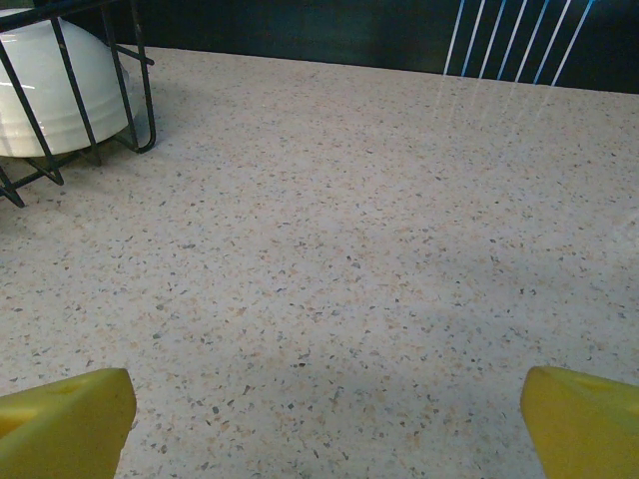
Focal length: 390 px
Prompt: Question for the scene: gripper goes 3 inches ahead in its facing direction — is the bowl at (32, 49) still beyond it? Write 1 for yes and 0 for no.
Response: 1

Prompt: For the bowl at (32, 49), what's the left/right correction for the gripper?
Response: 0.175 metres left

